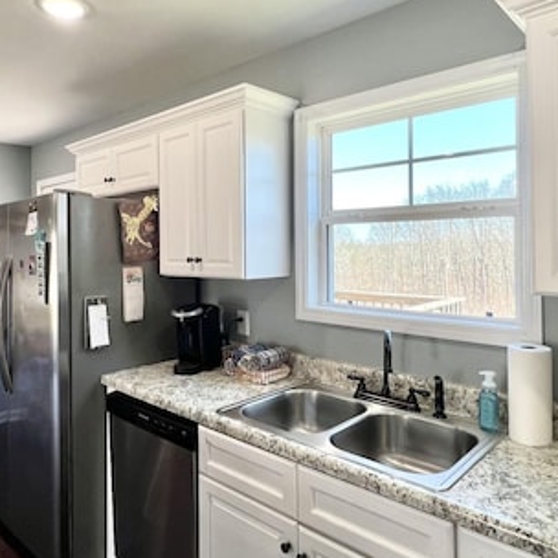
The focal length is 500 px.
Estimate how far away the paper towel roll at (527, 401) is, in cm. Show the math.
Edges: (530, 343), (529, 447)
Physical span ≈ 31.5 cm
Apparent span = √((530 − 529)² + (447 − 343)²) = 104 px
Distance = focal length × physical span ÷ apparent span = 500 × 31.5 ÷ 104 = 151.4 cm
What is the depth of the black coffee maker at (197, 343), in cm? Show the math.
Edges: (198, 303), (198, 372)
Physical span ≈ 33.9 cm
Apparent span = 372 − 303 = 69 px
Distance = focal length × physical span ÷ apparent span = 500 × 33.9 ÷ 69 = 245.7 cm
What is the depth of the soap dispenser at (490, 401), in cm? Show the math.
Edges: (489, 370), (489, 432)
Physical span ≈ 20.2 cm
Apparent span = 432 − 370 = 62 px
Distance = focal length × physical span ÷ apparent span = 500 × 20.2 ÷ 62 = 162.9 cm
